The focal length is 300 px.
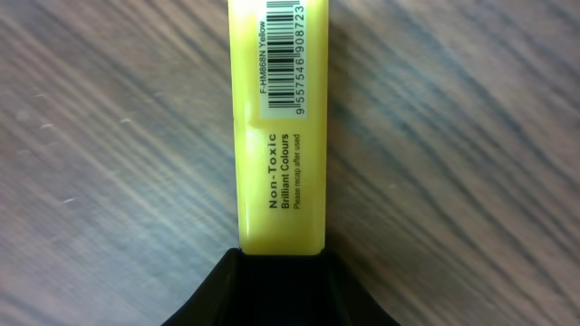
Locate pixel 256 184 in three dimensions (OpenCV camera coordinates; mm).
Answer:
(-8, 6, 78)

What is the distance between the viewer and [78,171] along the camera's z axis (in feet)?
0.334

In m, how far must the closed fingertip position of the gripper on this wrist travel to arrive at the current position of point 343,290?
0.030

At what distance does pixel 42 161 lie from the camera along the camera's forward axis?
0.336ft

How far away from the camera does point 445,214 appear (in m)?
0.091

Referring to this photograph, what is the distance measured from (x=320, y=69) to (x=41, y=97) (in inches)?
3.71

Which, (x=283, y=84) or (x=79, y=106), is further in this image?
(x=79, y=106)

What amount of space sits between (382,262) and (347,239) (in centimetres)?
1.4

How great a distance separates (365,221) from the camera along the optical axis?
0.095m

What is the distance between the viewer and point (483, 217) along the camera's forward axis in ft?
0.297

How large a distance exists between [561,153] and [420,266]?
0.053 m

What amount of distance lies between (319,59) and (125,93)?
2.53 inches

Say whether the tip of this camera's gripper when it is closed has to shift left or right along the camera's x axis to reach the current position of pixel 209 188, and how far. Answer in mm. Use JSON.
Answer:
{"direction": "left", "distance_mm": 26}

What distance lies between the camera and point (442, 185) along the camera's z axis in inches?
3.54

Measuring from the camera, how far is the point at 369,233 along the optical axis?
95 millimetres

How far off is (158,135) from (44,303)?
0.085 m

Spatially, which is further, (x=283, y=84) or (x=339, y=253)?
(x=339, y=253)

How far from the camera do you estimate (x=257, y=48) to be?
73mm

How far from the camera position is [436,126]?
0.087m

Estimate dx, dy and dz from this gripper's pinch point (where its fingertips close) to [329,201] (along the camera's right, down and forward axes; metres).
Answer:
(0.014, -0.022, 0.000)

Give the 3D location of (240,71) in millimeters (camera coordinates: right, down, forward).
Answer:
(-12, -23, 75)

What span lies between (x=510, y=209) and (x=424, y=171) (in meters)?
0.029

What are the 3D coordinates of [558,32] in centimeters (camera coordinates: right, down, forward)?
(7.3, -3.5, 7.9)

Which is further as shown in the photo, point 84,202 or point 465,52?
point 84,202
